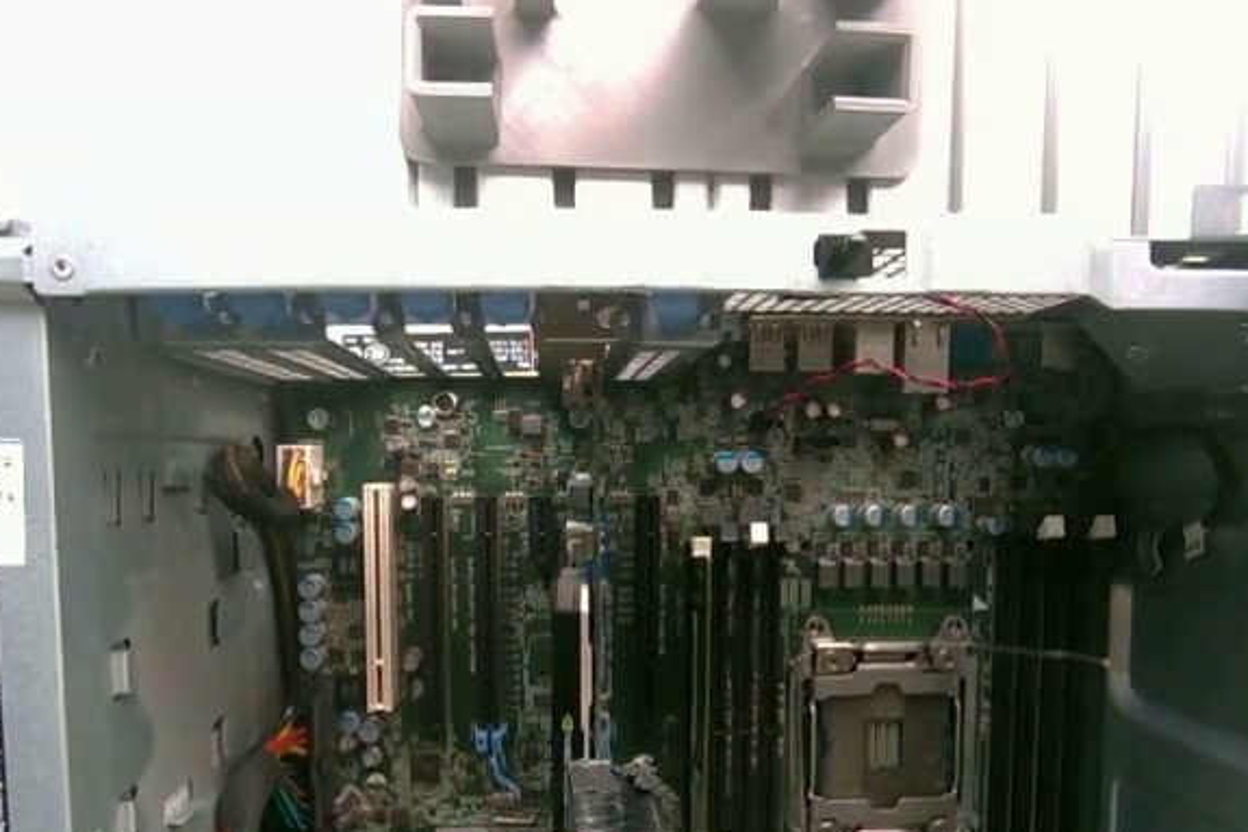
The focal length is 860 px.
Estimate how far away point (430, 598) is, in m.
0.329
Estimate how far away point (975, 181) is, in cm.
34.7
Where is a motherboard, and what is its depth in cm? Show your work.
Position in the image: (721, 574)
Opposite edges: (299, 603), (1084, 610)
Apparent span = √((1084 - 299)² + (610 - 603)²) = 785 px
True span ≈ 30.8 cm
Distance = focal length × true span / apparent span = 860 × 30.8 / 785 = 33.7 cm
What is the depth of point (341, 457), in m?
0.328
